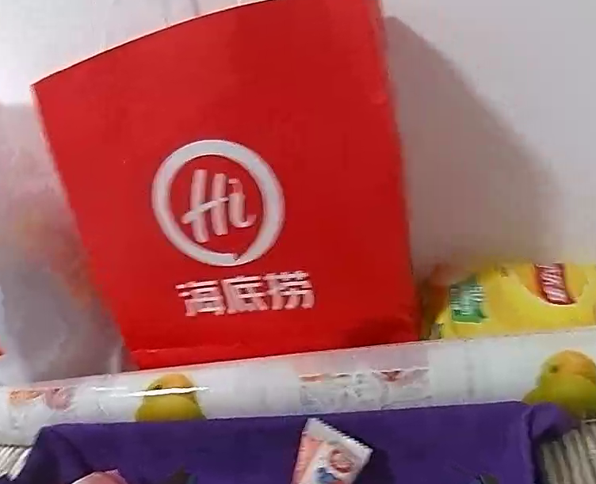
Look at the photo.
Which is further off, the surface at [200, 189] or the surface at [491, 383]?
Answer: surface at [200, 189]
checking depth order, the surface at [305, 312] or the surface at [223, 63] nearer the camera?
Answer: surface at [223, 63]
From where this photo was taken, how far away is the surface at [85, 270] (inches)? Round it. Digits only.
Answer: 15
how far away is the surface at [343, 433] from the surface at [200, 189]
[inches] Round it. Digits only.
Answer: 7
How far back from the lens is the surface at [343, 433] (inches)? Round it. Digits only.
Answer: 10
How far off is the surface at [395, 168] from whoever took this picture (inches)? Round it. Digits only.
Answer: 11
